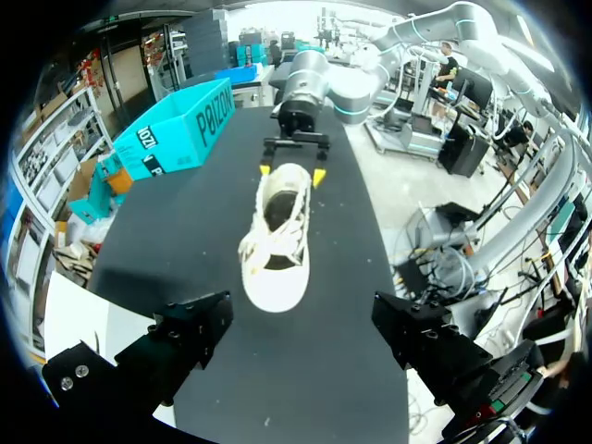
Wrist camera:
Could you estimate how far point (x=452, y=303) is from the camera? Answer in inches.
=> 28.7
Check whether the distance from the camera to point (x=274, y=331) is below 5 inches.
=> no
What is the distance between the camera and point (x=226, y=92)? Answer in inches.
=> 21.3
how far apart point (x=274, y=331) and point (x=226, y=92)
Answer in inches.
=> 28.9
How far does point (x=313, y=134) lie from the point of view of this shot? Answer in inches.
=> 14.0
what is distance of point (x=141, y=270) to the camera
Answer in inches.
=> 11.2
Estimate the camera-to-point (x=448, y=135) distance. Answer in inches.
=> 58.5
